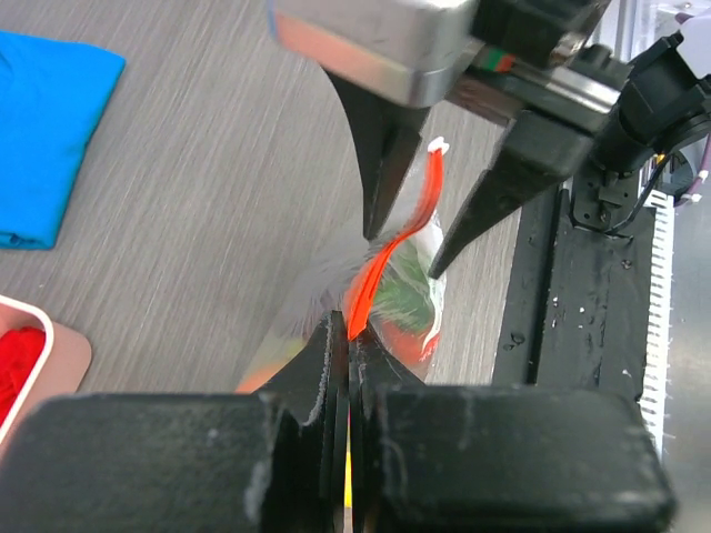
If I'm looking through this camera, how far away is point (452, 156), in cm? Use a full sentence. Point (452, 156) has a depth from the camera of 48.6 cm.
Distance of point (618, 198) from the lens, in cm? Use a full sentence. The depth of point (618, 198) is 47.0 cm.
Between point (310, 174) and point (618, 198), how far is it, in cm? Use a full sentence. distance from point (618, 198) to point (310, 174) is roughly 33.5 cm
